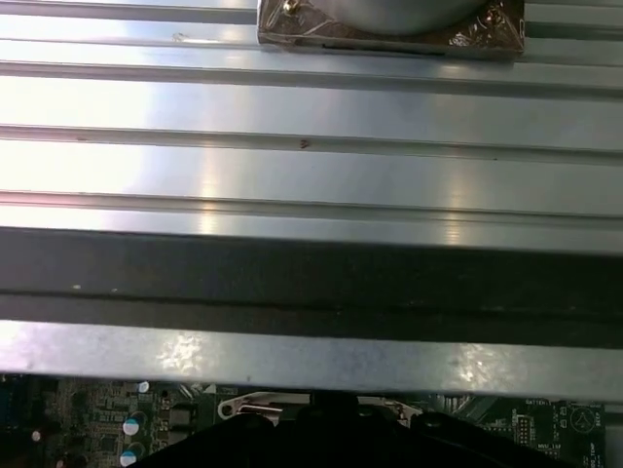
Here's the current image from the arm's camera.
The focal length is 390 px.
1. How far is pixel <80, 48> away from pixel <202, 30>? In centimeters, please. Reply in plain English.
The distance is about 7.7 centimetres.
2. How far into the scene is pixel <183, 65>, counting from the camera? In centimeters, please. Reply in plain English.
Roughly 23.5 centimetres.
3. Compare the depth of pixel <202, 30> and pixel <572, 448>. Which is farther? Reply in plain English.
Pixel <202, 30> is more distant.
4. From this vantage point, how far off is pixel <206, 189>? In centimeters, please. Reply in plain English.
It's roughly 23.2 centimetres from the lens.
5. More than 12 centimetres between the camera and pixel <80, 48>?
yes
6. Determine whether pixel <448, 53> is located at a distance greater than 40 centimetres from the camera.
no
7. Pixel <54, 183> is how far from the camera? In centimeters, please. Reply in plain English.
About 23.0 centimetres from the camera.
